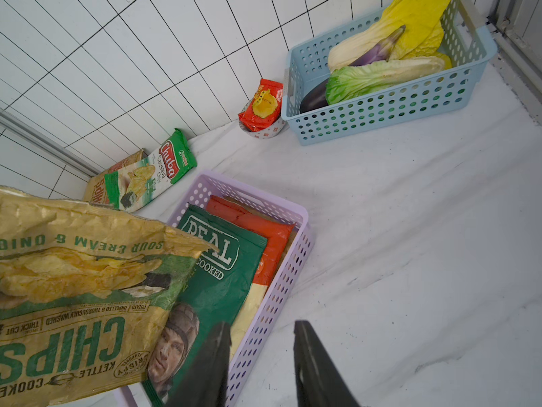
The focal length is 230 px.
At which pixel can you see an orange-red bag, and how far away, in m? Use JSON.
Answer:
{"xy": [276, 249], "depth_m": 0.334}

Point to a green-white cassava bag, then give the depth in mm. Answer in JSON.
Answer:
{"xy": [152, 172], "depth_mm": 680}

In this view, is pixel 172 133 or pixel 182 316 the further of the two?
pixel 172 133

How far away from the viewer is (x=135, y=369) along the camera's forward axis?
29.8 centimetres

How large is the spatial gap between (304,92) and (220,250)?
1.259 feet

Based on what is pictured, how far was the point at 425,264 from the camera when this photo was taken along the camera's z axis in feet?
0.99

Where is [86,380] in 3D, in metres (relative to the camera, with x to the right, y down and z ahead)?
(-0.210, 0.187, 0.248)

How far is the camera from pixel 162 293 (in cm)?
30.2

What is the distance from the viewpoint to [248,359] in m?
0.30

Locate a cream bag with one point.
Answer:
[256,299]

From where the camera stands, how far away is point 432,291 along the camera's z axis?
0.29 metres

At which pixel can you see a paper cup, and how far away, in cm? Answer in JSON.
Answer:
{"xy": [263, 132], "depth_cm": 47.7}

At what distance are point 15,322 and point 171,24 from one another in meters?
0.53

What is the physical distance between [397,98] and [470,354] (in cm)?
31.9

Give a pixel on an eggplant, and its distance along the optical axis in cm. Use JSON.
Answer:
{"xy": [314, 98], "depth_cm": 45.2}

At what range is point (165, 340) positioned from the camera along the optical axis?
1.083 feet

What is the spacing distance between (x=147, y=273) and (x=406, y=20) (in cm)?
51.6

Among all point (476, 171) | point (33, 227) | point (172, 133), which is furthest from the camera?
point (172, 133)

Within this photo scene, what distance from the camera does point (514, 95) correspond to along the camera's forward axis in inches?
13.83

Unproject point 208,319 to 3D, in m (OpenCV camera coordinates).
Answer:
(-0.093, 0.159, 0.331)

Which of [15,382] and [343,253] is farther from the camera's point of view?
[343,253]

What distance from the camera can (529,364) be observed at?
0.23m
